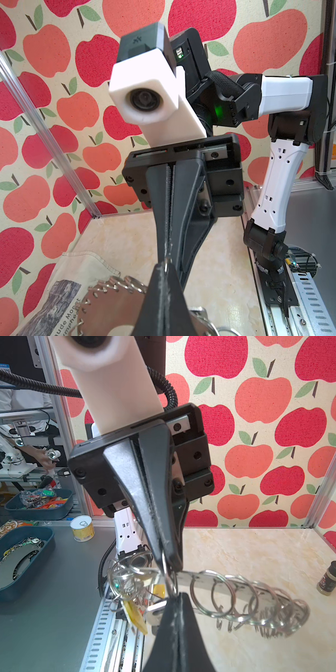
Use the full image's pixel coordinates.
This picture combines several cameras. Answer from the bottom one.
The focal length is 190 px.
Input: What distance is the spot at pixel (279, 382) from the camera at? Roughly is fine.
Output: 57cm.
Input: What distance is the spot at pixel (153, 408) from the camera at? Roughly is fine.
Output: 14cm.
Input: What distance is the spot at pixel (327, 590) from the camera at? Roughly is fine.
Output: 56cm.
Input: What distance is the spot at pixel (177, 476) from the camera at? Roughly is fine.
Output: 14cm.
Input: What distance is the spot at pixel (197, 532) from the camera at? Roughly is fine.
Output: 79cm.
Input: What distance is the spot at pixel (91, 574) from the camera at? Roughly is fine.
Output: 63cm.
